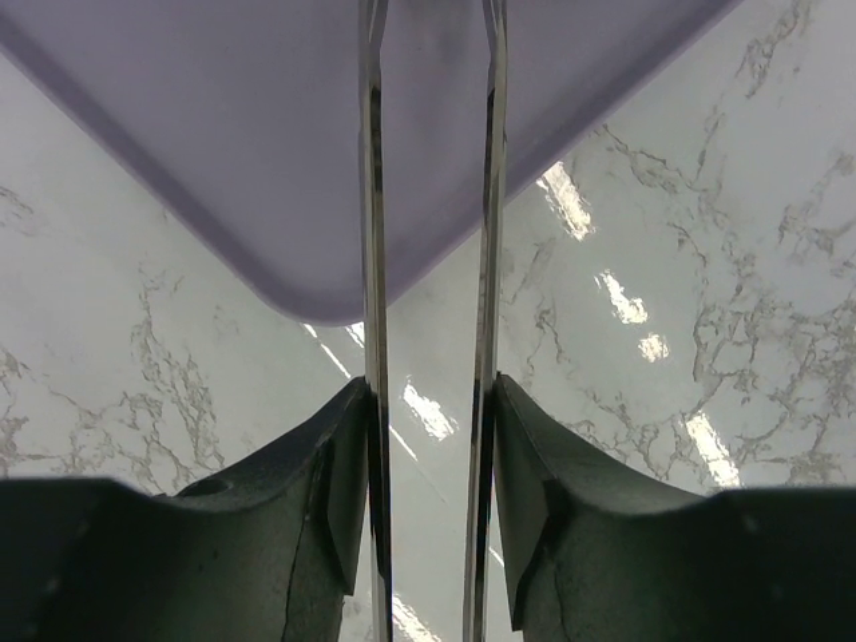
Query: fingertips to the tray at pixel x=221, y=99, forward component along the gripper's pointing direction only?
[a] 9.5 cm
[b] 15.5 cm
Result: [a] 9.5 cm
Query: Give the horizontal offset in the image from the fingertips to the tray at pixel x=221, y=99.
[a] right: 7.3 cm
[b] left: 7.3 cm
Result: [b] left: 7.3 cm
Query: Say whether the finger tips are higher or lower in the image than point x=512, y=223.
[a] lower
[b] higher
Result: [a] lower
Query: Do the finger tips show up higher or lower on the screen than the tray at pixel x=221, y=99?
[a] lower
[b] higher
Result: [a] lower
